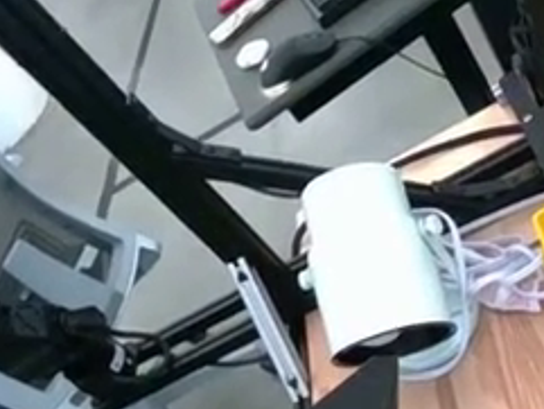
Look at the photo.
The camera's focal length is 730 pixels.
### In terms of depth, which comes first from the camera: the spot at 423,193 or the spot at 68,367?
The spot at 423,193.

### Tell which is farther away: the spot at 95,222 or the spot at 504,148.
The spot at 95,222.

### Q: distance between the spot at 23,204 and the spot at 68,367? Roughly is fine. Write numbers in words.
One hundred two centimetres.

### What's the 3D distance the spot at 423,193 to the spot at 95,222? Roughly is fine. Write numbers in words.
One hundred thirty-one centimetres.

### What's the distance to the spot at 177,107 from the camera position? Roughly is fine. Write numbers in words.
Three hundred fifty-nine centimetres.

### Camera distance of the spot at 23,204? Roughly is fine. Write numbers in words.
One hundred eighty centimetres.

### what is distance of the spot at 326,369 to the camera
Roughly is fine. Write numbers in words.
Seventy-three centimetres.

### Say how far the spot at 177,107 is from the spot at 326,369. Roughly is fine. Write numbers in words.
Two hundred ninety-seven centimetres.

